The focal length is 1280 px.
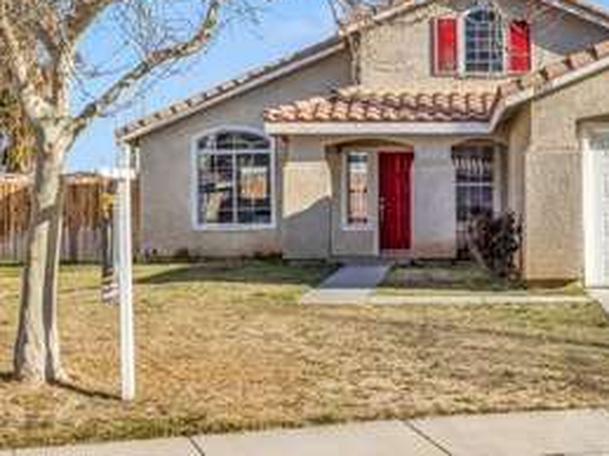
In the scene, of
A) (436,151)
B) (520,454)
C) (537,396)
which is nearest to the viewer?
(520,454)

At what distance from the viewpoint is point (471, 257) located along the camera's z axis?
24.6 metres

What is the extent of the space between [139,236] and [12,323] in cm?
1220

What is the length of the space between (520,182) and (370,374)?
8726 mm

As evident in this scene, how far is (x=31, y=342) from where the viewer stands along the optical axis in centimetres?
1096

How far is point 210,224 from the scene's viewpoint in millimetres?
27225

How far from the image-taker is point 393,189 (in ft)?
84.4

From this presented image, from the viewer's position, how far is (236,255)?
88.7ft

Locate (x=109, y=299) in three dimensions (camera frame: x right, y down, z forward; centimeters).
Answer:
(-153, 56, 1035)

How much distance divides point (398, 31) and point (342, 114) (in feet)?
8.50

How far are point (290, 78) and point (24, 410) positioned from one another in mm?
17361

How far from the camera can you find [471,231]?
76.8 ft

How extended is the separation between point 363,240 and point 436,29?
449 cm

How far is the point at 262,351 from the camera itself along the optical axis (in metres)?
12.7

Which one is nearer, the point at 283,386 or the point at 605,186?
the point at 283,386

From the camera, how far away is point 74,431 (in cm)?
929

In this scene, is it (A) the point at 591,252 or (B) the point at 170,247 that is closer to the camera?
(A) the point at 591,252

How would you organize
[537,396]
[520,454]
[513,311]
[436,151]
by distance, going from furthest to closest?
[436,151]
[513,311]
[537,396]
[520,454]

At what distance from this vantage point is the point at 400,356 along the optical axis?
1229 cm

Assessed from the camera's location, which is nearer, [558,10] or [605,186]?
[605,186]

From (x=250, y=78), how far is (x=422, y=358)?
50.1 feet

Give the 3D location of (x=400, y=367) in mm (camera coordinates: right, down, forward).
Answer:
(875, 1269, 11623)

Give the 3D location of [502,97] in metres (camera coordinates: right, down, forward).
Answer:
(2.87, -1.90, 18.49)
